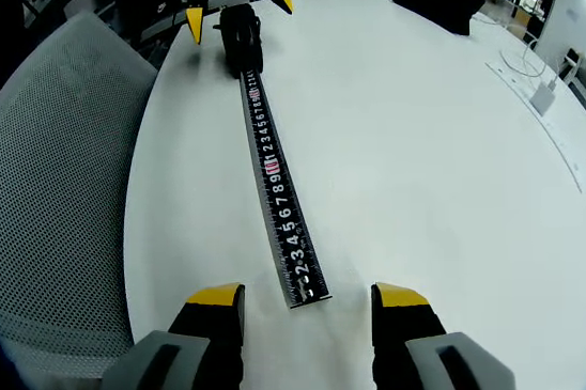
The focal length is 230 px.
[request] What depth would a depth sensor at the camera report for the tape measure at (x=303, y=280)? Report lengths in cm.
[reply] 12.8
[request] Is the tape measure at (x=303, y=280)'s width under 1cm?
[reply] No
